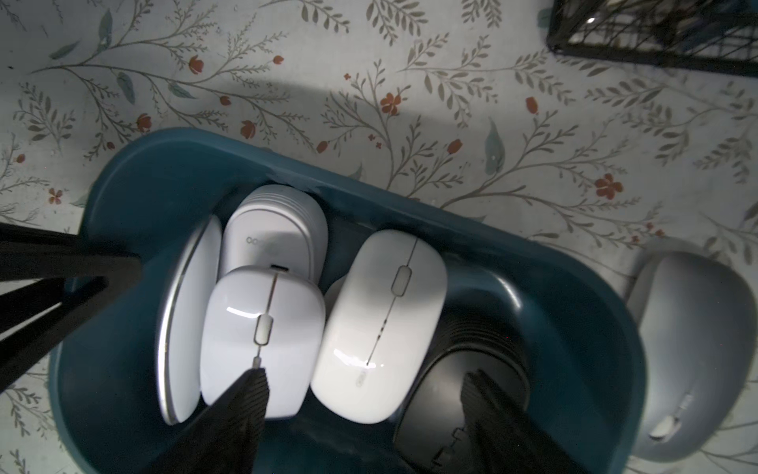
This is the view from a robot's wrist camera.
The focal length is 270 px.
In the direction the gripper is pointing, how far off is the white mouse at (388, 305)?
4.0 centimetres
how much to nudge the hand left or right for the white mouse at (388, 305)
right by 0.9 centimetres
